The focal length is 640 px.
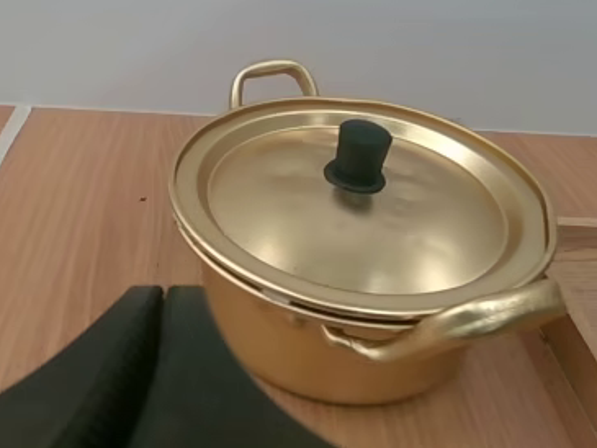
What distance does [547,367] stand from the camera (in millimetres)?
319

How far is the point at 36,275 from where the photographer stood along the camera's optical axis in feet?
1.072

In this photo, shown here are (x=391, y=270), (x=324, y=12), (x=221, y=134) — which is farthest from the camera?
(x=324, y=12)

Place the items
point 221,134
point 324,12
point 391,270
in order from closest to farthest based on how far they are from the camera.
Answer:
1. point 391,270
2. point 221,134
3. point 324,12

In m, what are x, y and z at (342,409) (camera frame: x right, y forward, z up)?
(0.018, 0.285, -0.079)

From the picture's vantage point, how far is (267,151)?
12.30 inches

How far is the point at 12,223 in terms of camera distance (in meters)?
0.358

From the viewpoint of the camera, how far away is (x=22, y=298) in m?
0.312

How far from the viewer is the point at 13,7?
42.3 centimetres

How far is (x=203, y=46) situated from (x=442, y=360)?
29.0 centimetres

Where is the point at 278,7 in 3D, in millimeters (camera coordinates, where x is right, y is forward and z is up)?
(-14, 441, 155)

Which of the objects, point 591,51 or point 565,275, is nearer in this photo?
point 565,275

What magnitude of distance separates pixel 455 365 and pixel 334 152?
111 millimetres

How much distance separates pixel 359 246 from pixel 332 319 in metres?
0.040

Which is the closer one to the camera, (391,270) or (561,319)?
(391,270)

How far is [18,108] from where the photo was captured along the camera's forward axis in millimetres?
467

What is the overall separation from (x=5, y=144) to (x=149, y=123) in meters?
0.105

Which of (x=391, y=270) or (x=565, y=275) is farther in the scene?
(x=565, y=275)

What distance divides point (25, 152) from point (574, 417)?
1.166 feet

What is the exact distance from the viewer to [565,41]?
18.70 inches

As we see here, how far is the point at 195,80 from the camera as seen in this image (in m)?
0.471

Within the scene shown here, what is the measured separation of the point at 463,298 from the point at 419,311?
2.0 centimetres

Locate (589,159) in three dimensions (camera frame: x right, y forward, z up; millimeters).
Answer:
(216, 493, 50)
